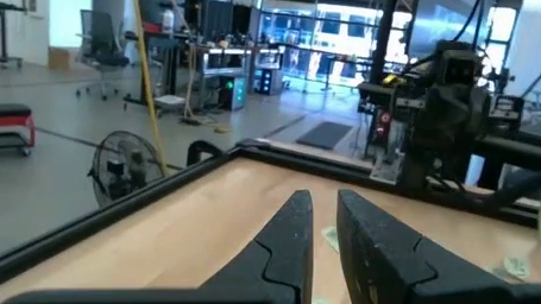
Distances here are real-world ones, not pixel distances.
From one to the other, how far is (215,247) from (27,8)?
6.136 m

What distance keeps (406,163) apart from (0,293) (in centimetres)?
63.0

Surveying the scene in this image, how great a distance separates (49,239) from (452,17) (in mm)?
1473

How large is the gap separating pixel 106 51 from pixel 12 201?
3.579 m

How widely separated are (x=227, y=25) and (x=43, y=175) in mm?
2995

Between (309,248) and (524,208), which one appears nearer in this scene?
(309,248)

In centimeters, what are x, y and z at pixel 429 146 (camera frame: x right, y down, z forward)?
(28.7, -1.0, 68.1)

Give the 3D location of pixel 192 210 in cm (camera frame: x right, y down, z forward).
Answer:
(-11.5, 8.6, 57.6)

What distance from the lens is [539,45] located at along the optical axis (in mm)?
4331

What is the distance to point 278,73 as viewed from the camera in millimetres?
5291

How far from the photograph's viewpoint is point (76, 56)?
5579 mm

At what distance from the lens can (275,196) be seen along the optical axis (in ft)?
2.193

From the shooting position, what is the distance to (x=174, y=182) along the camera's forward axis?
635 mm

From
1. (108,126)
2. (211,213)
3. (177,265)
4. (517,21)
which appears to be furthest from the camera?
(517,21)

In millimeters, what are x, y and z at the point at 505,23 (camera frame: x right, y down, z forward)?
(2829, -1549, 4416)

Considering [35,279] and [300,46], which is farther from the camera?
[300,46]

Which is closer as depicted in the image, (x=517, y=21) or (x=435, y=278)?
(x=435, y=278)

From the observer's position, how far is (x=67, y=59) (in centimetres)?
556.4

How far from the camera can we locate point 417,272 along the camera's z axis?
61mm

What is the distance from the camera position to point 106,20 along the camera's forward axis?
534.3 cm

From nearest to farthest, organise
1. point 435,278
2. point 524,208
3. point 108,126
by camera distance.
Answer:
point 435,278 → point 524,208 → point 108,126

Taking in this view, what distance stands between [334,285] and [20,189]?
8.673 feet

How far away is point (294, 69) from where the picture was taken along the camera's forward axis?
526.1 centimetres
